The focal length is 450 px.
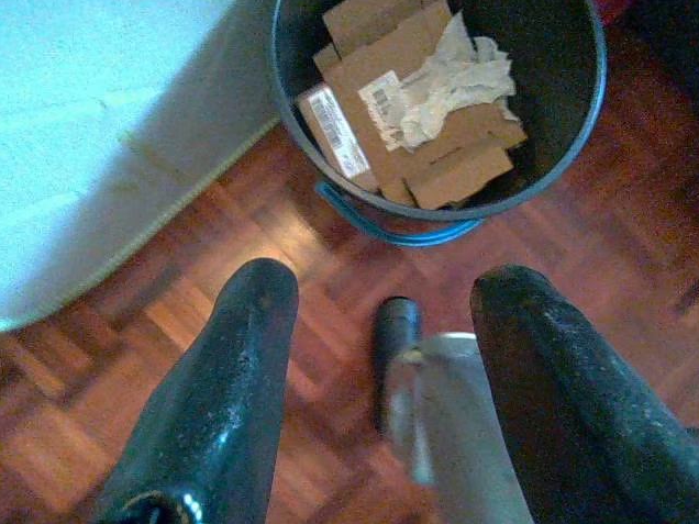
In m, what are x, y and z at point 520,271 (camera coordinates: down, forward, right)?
(0.002, 0.096, 0.037)

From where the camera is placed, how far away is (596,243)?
653 mm

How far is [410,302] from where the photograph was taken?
63.1 cm

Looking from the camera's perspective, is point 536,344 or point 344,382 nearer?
point 536,344

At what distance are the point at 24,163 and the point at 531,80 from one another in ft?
1.510

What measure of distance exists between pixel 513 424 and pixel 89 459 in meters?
0.719

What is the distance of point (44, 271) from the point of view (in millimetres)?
459

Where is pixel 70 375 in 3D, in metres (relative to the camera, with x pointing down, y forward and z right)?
(0.161, 0.627, -0.395)

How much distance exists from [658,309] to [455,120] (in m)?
0.449

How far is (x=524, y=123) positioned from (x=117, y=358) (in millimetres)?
611

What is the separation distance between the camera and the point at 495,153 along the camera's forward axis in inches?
18.71

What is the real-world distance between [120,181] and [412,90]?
0.314m

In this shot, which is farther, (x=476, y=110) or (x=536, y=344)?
(x=476, y=110)

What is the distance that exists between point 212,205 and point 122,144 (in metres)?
0.264

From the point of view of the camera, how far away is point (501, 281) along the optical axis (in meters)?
0.095

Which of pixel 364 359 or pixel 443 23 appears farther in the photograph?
pixel 364 359

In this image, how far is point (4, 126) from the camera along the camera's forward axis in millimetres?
275

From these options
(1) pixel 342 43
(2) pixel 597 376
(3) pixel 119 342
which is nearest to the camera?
(2) pixel 597 376

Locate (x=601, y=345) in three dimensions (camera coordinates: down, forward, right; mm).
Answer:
(13, 68, 39)

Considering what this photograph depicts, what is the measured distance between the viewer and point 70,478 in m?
0.627

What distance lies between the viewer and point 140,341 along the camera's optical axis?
62.8cm

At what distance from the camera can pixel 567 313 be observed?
0.247 feet

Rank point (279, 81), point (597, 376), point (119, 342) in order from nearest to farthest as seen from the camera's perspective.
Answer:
point (597, 376) < point (279, 81) < point (119, 342)
